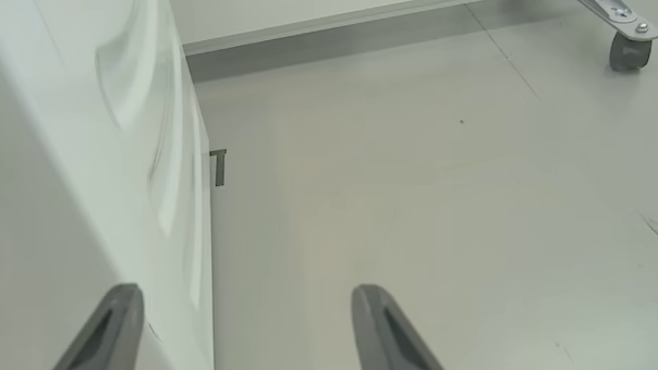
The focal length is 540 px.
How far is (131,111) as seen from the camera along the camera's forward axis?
326 mm

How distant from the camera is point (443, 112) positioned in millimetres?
730

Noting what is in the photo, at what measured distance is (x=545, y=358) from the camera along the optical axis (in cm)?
45.4

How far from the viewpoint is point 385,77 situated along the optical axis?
31.72 inches

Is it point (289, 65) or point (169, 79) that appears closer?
point (169, 79)

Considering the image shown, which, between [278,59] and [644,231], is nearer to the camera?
[644,231]

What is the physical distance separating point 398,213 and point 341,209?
0.195 feet

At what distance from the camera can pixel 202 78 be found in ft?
2.81

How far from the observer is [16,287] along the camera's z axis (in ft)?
0.80

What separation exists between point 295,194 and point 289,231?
0.06 meters

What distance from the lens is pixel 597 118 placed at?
2.271ft

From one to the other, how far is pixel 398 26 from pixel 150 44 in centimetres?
56.9

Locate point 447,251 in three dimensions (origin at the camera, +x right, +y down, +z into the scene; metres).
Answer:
(0.111, 0.066, 0.550)

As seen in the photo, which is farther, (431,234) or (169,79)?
(431,234)

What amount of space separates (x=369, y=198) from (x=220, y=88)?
341mm

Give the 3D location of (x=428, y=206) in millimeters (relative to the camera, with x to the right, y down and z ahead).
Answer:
(101, 24, 602)

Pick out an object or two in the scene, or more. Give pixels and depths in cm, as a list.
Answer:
- wheeled metal leg (620, 13): 76.1 cm

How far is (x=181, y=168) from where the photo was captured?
457 millimetres
